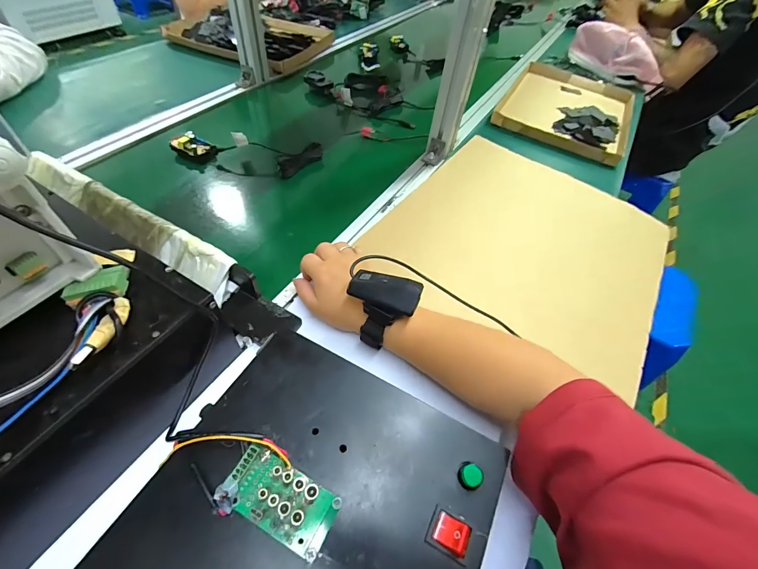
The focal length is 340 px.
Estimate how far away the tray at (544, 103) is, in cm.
79.8
